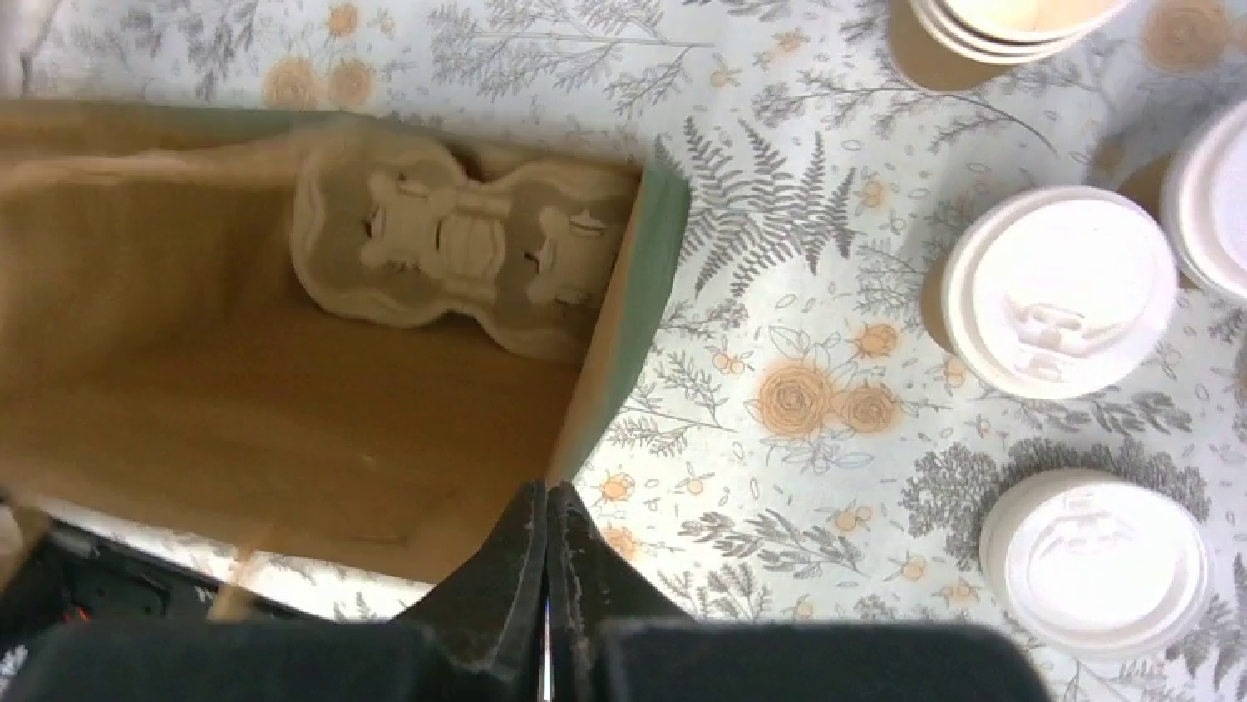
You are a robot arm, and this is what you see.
Grasp planning: width of the cup seen at 1051,290? Give it in cm. Tell me briefly.
Around 8.7 cm, I'd say.
What's the depth to the cup seen at 1051,290? Give it in cm. Tell me briefly.
I'd estimate 29.5 cm.
